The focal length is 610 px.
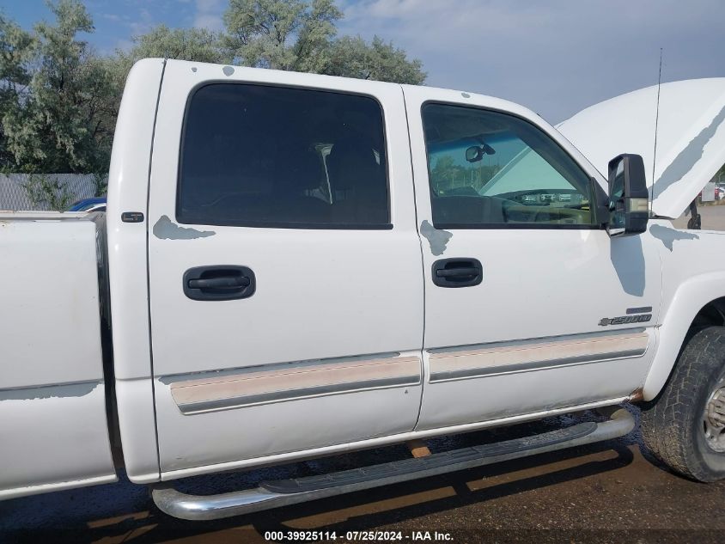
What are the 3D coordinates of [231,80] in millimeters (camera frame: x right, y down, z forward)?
(-526, -768, 2436)

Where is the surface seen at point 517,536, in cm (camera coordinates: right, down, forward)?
(77, 132, 303)

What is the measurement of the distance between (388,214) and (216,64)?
0.94 m

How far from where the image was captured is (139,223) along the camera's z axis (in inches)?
85.8

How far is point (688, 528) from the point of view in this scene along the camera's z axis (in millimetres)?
3093

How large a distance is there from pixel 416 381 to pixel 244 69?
1493mm

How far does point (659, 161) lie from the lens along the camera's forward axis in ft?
11.2

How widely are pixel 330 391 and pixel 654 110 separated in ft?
9.10

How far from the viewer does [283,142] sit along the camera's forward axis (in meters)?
2.54

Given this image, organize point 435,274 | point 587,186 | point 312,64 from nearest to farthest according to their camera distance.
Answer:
point 435,274 → point 587,186 → point 312,64

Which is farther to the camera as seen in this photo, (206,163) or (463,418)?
(463,418)

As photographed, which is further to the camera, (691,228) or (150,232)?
(691,228)

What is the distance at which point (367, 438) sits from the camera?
2.62 metres

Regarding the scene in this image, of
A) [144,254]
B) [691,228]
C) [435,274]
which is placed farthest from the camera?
[691,228]

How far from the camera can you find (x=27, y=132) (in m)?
21.5

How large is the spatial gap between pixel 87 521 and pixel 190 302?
5.76ft

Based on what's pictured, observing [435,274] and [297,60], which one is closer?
[435,274]

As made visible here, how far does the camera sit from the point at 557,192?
3.12 metres

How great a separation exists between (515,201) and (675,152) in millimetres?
1045

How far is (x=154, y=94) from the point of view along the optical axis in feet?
7.56

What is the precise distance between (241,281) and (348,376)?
1.94 feet

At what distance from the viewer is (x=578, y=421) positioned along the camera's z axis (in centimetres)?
414

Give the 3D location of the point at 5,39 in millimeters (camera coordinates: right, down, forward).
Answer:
(-12600, -8187, 21445)
